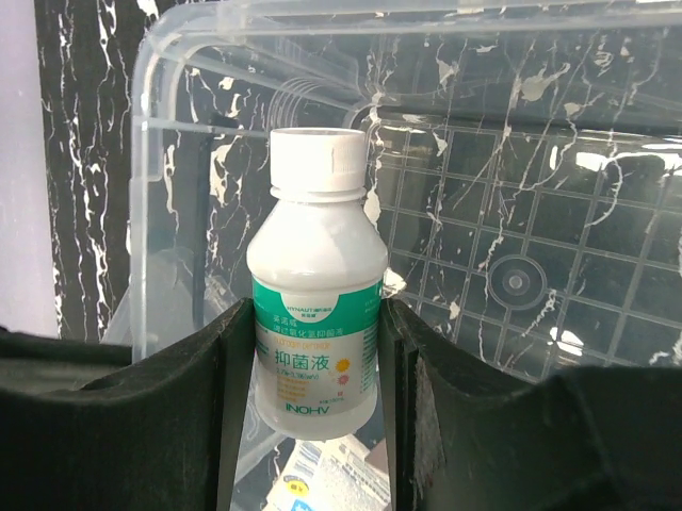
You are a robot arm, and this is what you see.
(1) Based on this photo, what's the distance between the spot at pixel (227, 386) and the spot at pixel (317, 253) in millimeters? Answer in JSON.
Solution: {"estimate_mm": 42}
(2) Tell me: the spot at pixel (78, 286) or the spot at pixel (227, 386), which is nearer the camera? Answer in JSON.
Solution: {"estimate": "spot at pixel (227, 386)"}
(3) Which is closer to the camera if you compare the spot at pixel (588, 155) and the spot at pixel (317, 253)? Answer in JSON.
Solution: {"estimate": "spot at pixel (317, 253)"}
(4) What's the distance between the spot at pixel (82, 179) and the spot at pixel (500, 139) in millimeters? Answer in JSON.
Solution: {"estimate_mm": 377}
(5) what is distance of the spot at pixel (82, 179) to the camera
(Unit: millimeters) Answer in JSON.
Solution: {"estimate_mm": 392}
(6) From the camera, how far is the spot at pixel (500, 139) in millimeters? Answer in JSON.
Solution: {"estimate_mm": 189}
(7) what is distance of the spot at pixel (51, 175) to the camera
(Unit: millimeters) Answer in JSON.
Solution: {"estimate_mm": 424}
